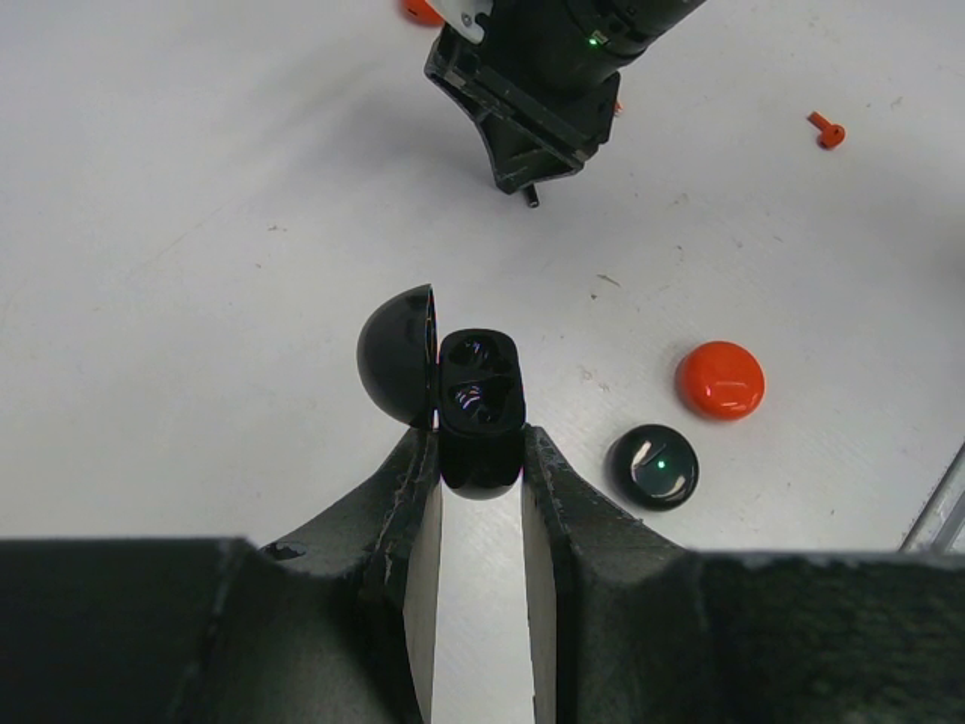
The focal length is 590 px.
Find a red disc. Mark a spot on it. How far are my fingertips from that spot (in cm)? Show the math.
Where the fingertips would meet: at (483, 439), depth ≈ 14.9 cm
Red disc: at (721, 377), depth ≈ 34.5 cm
Ahead = object depth − fingertip depth = 34.5 − 14.9 = 19.6 cm
Right of the fingertips ≈ 14.0 cm
Down from the fingertips ≈ -1.2 cm
Distance = √(ahead² + right² + down²) = √(19.6² + 14.0² + (-1.2)²) = 24.1 cm
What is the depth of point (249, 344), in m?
0.348
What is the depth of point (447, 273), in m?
0.374
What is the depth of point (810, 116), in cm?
43.9
